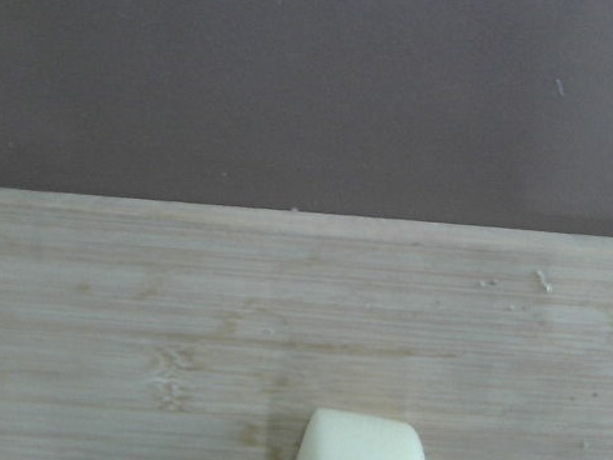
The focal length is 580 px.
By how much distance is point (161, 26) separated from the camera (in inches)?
6.87

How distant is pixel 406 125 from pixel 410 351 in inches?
2.82

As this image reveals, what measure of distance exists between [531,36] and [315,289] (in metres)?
0.104

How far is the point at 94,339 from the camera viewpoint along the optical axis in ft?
0.587

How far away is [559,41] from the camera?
0.178 meters

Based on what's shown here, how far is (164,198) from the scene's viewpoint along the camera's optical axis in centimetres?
18.5

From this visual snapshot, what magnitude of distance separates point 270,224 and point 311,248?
14mm

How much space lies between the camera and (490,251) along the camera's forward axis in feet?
0.577

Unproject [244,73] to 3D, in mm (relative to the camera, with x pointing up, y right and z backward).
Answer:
(49, -19, -178)

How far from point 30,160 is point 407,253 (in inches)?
4.74

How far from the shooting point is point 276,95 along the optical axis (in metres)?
0.180

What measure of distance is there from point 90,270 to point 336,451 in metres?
0.089

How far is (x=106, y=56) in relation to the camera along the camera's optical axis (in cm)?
17.6

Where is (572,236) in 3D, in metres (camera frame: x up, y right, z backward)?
(-0.002, 0.084, -0.179)

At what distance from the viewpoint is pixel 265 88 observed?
179 millimetres

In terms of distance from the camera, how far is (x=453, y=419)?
0.188 metres

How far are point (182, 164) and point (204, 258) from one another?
3.2cm

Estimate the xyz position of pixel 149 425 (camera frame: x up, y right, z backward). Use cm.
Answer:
(-6.1, -4.9, -18.6)
